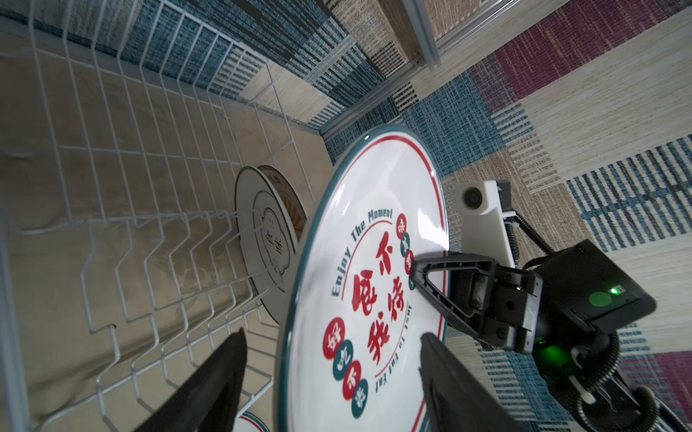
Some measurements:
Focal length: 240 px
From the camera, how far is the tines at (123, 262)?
10.7 in
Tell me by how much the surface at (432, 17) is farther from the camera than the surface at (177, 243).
9.1 in
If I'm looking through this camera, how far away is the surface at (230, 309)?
13.7 in
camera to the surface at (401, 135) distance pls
5.8 in
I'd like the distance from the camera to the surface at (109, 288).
10.0 in
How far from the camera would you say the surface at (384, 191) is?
5.8 in
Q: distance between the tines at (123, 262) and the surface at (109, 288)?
1.1 in
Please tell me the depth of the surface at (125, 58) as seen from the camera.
14.6 in
